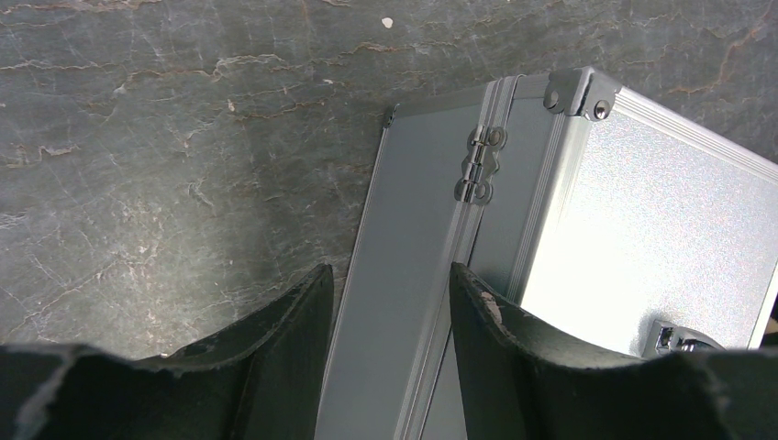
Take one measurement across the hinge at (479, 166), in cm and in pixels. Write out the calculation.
Real span ≈ 3.0 cm
Edges: (470, 202), (489, 129)
Apparent span = √((489 - 470)² + (202 - 129)²) = 75 px
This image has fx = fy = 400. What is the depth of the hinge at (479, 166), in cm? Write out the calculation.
Depth = focal length · real span / apparent span = 400 · 3.0 / 75 = 16.0 cm
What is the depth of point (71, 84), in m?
0.20
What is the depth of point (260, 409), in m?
0.07
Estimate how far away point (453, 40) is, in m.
0.27
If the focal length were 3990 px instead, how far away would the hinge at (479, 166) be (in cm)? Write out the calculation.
Depth = focal length · real span / apparent span = 3990 · 3.0 / 75 = 159.6 cm
